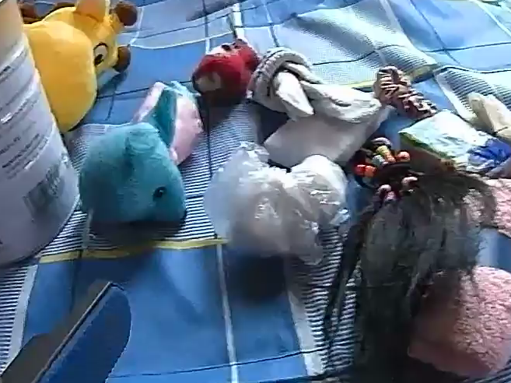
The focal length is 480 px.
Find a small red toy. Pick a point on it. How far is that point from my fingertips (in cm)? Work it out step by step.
Where the fingertips would meet: pixel (328, 273), depth ~ 12.9 cm
Small red toy: pixel (220, 78), depth ~ 40.2 cm
Forward = object depth - fingertip depth = 40.2 - 12.9 = 27.3 cm
Right of the fingertips ~ -9.0 cm
Down from the fingertips ~ -9.1 cm
Total distance = sqrt(forward**2 + right**2 + down**2) = sqrt(27.3**2 + (-9.0)**2 + (-9.1)**2) = 30.2 cm
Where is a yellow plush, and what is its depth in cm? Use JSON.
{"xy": [73, 46], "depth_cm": 35.0}
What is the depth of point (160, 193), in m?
0.29
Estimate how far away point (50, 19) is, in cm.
36.5
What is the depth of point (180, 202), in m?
0.30
